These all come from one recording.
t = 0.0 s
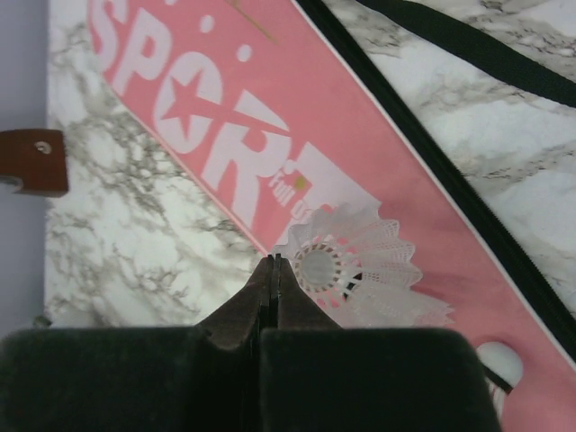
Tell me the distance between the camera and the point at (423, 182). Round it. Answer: Roughly 24 centimeters
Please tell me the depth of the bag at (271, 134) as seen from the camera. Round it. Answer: Roughly 31 centimeters
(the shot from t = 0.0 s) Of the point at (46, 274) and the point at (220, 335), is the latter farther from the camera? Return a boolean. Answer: False
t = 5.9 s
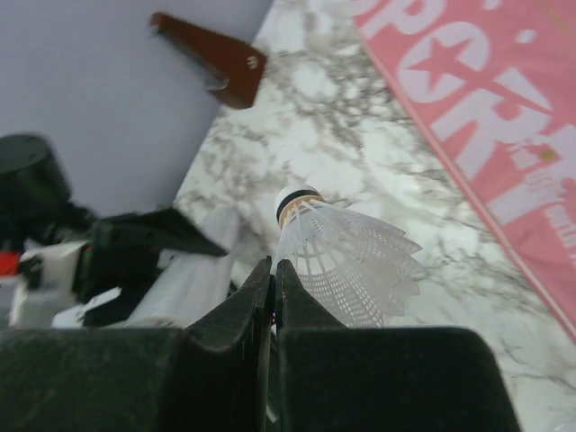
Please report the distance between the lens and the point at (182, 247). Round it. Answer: Roughly 35 centimeters
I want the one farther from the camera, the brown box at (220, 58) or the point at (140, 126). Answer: The point at (140, 126)
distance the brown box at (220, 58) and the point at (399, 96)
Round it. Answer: Roughly 32 centimeters
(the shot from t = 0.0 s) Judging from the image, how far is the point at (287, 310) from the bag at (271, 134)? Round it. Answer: Roughly 24 centimeters
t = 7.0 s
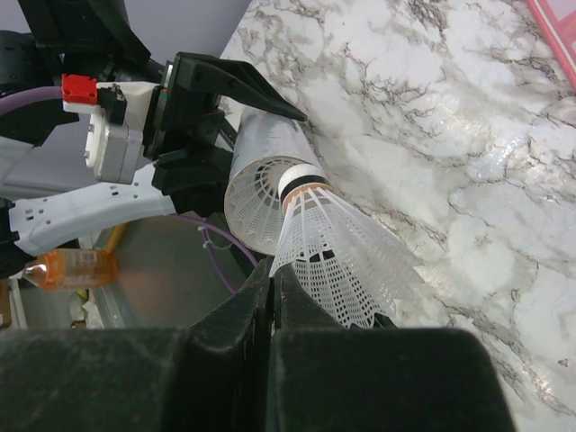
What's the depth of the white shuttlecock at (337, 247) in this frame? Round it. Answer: Roughly 15 centimeters
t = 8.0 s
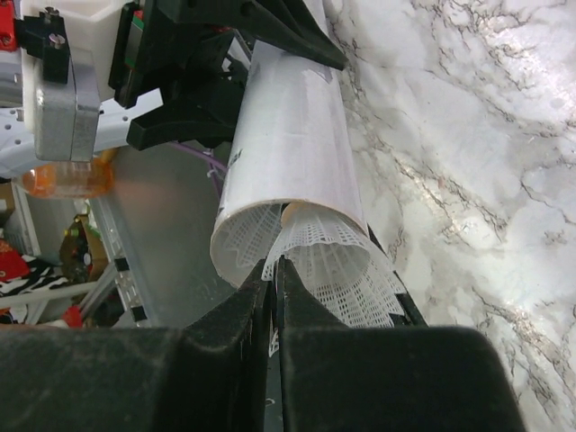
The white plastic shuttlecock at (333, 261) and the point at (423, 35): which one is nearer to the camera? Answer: The white plastic shuttlecock at (333, 261)
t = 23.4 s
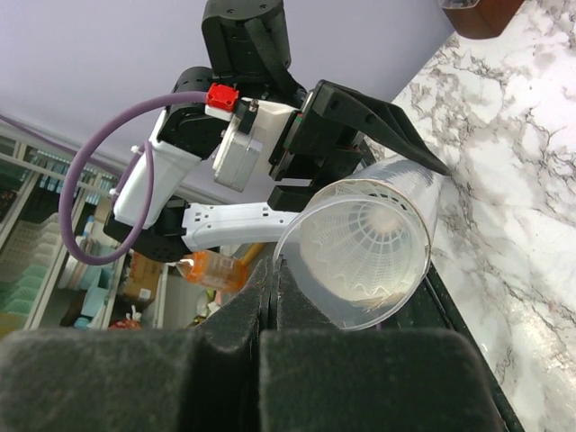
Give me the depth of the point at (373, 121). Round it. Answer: Roughly 27 centimeters
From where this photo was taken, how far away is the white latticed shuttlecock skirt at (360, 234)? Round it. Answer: Roughly 17 centimeters
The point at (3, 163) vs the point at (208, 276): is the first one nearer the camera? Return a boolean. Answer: False
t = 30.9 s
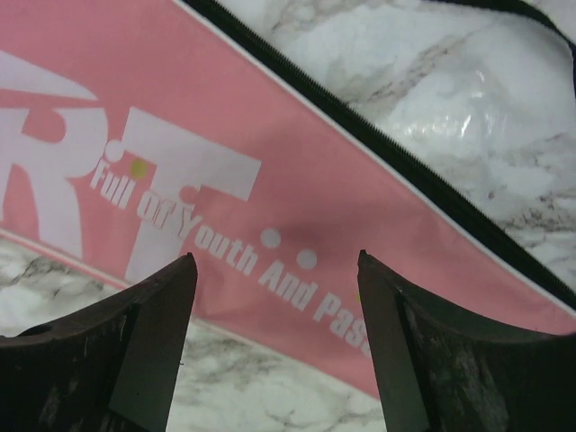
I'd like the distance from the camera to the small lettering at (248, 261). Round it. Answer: Roughly 21 centimeters
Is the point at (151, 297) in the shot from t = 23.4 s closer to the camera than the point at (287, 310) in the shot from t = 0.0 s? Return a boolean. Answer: False
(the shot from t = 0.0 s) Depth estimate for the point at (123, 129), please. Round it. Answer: Roughly 47 centimeters
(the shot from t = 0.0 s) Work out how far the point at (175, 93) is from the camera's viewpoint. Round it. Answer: Roughly 37 centimeters
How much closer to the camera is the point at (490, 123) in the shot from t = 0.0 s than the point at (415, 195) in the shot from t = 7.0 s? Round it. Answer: 20 centimeters
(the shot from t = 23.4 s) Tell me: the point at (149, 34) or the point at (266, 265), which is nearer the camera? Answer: The point at (266, 265)
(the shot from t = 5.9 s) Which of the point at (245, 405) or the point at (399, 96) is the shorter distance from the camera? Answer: The point at (245, 405)
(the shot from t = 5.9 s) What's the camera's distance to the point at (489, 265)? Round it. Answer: Roughly 36 centimeters
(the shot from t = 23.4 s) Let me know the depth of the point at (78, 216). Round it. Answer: Roughly 242 centimeters
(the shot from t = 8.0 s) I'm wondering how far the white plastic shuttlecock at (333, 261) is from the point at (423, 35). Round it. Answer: Roughly 31 centimeters
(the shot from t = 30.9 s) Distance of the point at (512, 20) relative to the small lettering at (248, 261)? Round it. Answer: Roughly 19 centimeters
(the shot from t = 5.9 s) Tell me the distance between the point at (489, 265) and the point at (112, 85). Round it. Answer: Roughly 66 centimeters
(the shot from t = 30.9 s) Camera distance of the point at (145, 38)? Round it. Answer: Roughly 19 centimeters
